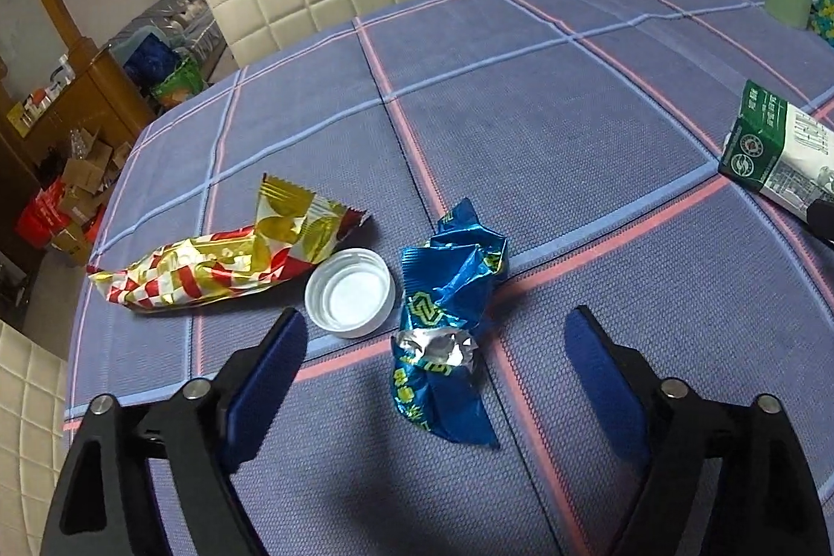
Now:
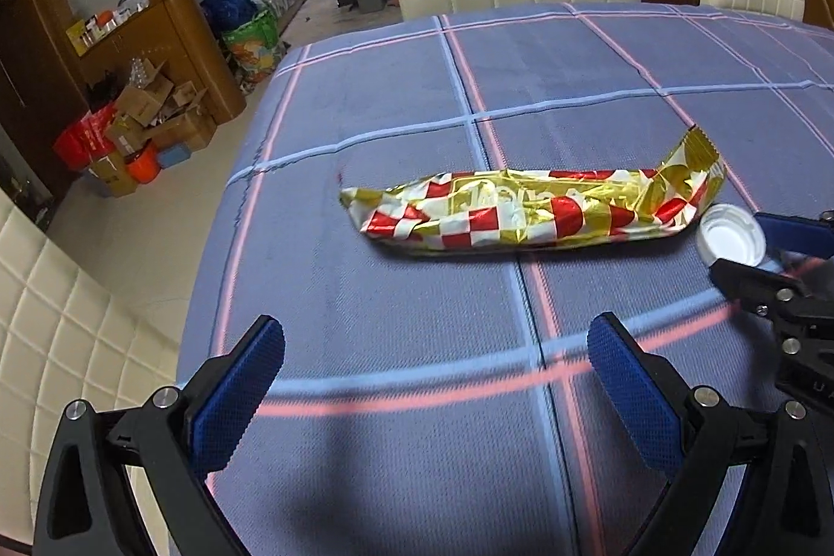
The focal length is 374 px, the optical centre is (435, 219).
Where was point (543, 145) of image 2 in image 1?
[243, 198]
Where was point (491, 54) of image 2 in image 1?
[254, 105]
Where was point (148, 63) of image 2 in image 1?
[85, 132]
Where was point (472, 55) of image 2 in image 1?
[240, 111]
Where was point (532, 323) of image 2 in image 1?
[190, 363]
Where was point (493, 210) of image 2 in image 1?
[157, 278]
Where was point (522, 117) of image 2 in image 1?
[241, 172]
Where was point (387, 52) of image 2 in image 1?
[190, 122]
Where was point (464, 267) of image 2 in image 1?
[167, 319]
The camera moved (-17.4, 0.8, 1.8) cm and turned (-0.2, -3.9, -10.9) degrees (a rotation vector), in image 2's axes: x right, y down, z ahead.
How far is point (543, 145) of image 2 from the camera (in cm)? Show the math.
Match in image 1: (243, 198)
Lens distortion: too large to triangulate
Depth by eye ≈ 21.7 cm
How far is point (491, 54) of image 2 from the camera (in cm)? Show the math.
Match in image 1: (254, 105)
Lens distortion: too large to triangulate
Depth by eye ≈ 30.2 cm
